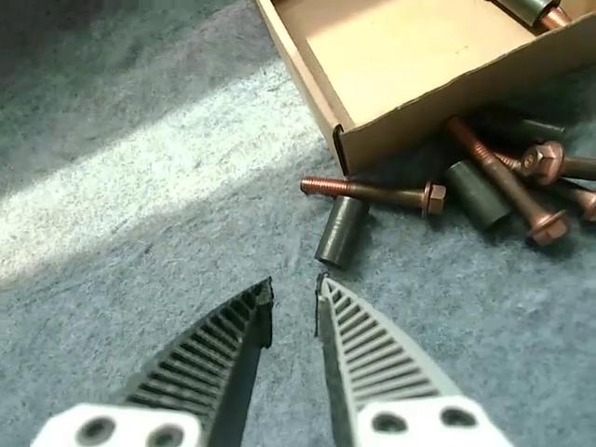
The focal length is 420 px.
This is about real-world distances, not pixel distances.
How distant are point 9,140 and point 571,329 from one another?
0.36 meters

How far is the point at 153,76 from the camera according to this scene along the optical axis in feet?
0.95

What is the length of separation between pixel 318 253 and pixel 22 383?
188mm

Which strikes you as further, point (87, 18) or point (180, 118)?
point (87, 18)

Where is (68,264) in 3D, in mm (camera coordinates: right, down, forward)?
(-140, 26, 258)

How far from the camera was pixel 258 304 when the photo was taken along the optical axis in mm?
118

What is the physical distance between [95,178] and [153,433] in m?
0.24

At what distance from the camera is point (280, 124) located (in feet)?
0.82

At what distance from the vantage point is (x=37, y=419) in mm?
232

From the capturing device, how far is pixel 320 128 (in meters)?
0.24

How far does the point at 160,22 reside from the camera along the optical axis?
0.30 meters

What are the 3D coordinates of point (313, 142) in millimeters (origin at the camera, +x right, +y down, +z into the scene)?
(9, -47, 242)

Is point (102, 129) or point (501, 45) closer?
point (501, 45)

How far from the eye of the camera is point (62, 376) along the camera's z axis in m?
0.24

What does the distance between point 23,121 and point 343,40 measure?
236mm

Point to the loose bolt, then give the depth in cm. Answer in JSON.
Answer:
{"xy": [372, 194], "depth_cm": 21.3}

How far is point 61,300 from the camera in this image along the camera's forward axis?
0.25m

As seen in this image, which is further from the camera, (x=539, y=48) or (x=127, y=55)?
(x=127, y=55)
